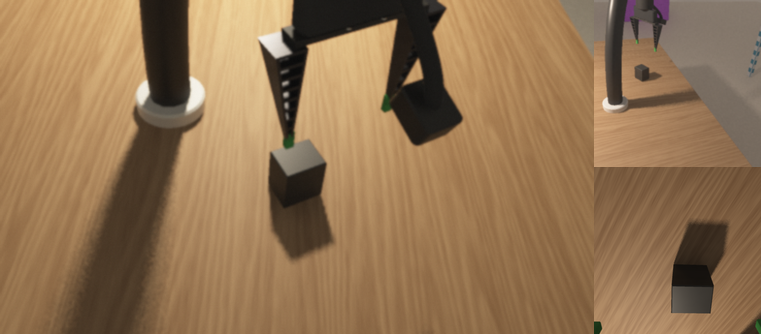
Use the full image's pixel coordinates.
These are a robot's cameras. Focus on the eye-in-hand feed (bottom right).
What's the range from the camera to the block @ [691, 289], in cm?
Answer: approx. 19.1 centimeters
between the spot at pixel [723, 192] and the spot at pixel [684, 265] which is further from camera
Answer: the spot at pixel [684, 265]
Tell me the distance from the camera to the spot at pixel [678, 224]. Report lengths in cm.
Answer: approx. 22.3 centimeters
